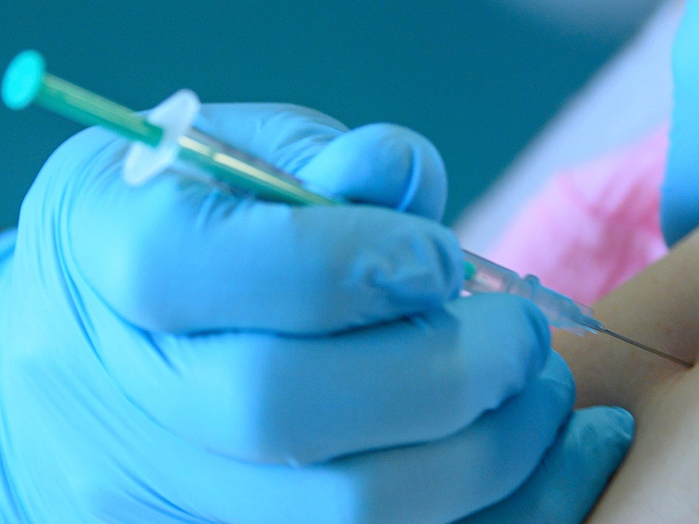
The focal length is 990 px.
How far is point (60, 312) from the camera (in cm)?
14.8
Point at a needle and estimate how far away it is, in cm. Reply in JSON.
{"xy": [645, 347], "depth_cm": 16.4}
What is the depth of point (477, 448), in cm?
14.6
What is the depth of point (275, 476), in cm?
14.1
